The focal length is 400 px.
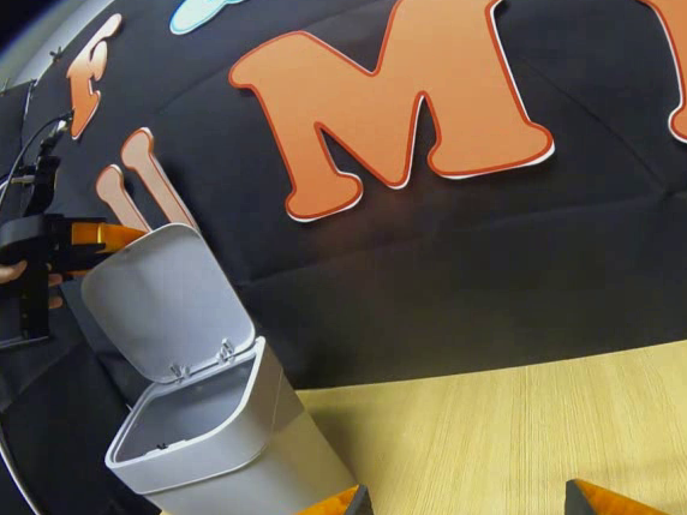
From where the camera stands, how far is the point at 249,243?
59.5cm

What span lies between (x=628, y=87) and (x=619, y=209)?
17.9cm

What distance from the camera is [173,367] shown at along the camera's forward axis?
46.9cm

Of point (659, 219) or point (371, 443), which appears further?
point (371, 443)

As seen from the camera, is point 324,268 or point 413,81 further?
point 324,268

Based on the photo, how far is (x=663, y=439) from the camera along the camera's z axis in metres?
0.309

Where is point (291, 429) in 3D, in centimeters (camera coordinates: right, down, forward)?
(-6.5, 20.0, 37.5)

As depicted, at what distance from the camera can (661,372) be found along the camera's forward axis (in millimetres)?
413

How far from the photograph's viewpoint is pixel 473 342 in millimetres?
564

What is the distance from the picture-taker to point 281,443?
1.088 ft

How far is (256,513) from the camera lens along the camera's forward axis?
32.4 cm

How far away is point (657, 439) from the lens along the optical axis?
1.029ft

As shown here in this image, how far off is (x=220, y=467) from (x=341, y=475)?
0.696 feet

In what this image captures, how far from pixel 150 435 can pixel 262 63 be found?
54.0 cm

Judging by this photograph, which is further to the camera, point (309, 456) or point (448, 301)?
point (448, 301)

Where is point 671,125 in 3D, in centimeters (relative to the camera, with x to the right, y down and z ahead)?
(35.3, -20.5, 31.0)

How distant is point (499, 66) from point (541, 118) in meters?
0.083

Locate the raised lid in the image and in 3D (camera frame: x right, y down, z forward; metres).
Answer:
(163, 300), at (-0.226, 0.048, 0.446)
